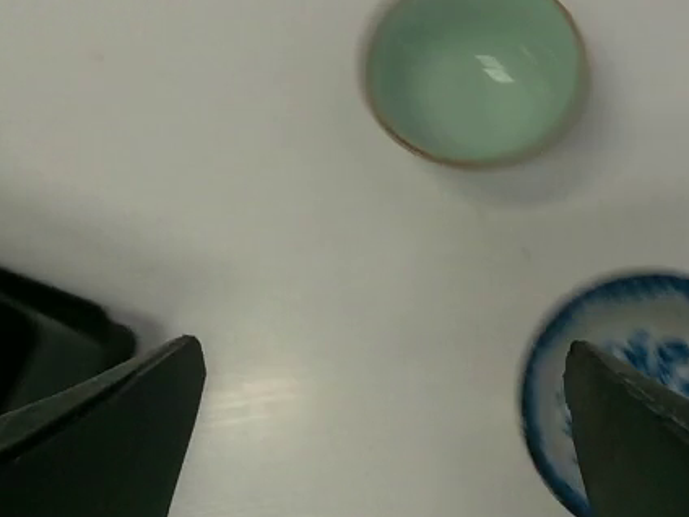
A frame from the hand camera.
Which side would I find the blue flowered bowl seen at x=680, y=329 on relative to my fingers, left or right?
Right.

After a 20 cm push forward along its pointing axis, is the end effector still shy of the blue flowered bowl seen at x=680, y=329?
No.

